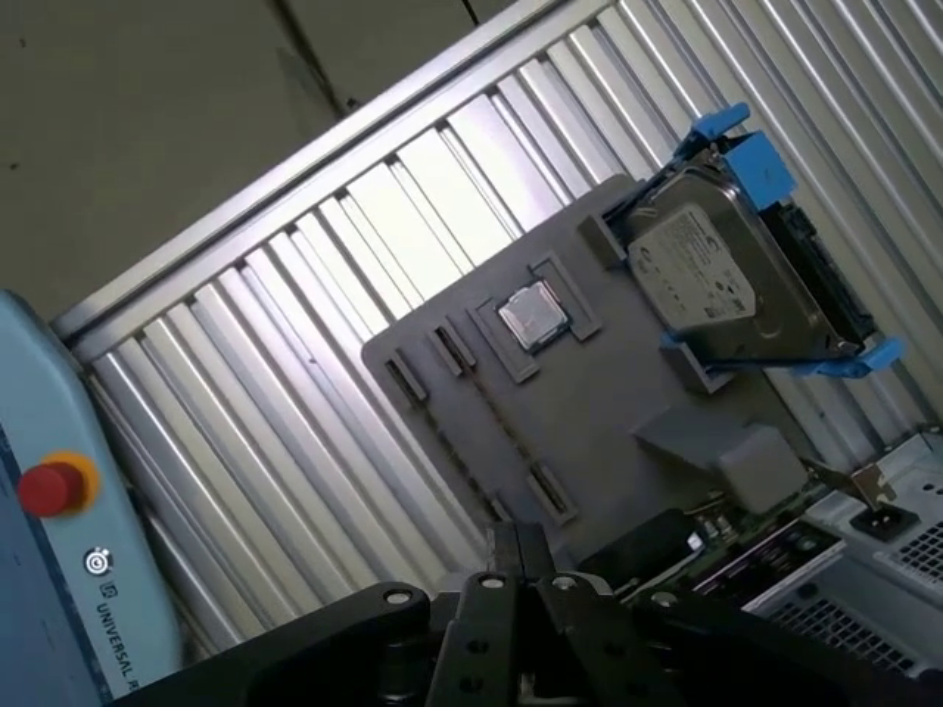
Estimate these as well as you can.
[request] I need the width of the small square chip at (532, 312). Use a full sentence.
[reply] To fit around the small square chip at (532, 312), the fingers should spread 3.4 centimeters.
